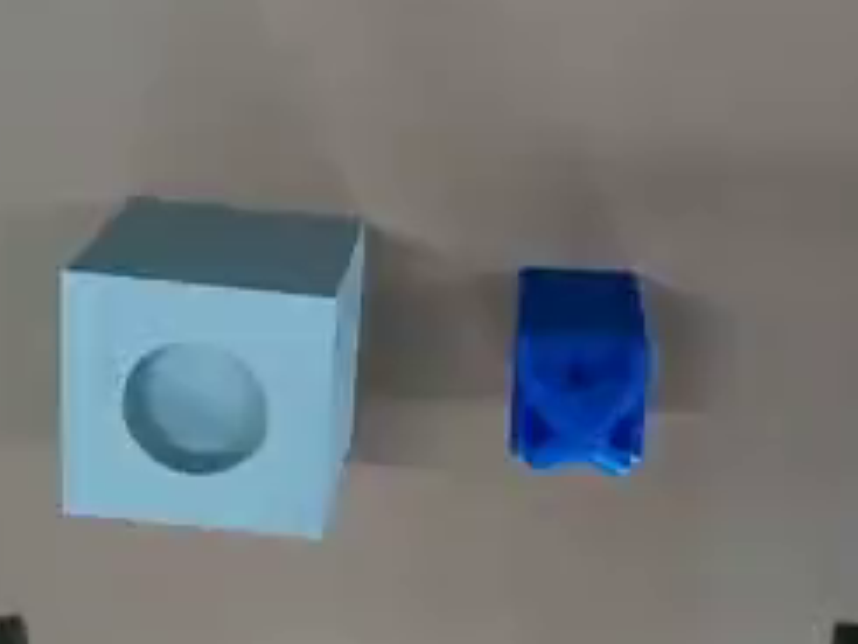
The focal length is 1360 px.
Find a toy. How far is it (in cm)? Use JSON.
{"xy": [576, 369], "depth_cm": 45.5}
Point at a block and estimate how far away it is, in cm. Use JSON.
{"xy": [211, 418], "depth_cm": 46.8}
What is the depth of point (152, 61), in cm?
49.7
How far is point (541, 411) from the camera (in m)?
0.45
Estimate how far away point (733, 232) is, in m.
0.51
